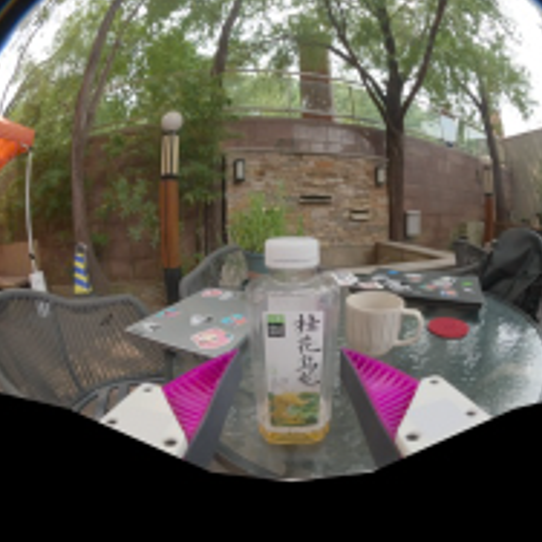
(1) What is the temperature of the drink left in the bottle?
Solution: The photo can't show how warm or cold the drink is.
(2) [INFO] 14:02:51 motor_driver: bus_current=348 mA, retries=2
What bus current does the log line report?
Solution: The log line reports a bus current of 348 mA.
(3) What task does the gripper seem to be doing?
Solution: Grasping or placing a bottle
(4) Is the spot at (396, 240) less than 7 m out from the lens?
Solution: yep
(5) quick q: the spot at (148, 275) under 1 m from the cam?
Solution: nope
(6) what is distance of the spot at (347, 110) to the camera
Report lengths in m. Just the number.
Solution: 3.27
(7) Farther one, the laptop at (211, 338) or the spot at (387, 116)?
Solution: spot at (387, 116)
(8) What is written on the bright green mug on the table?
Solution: The mug is cream-white, not green.
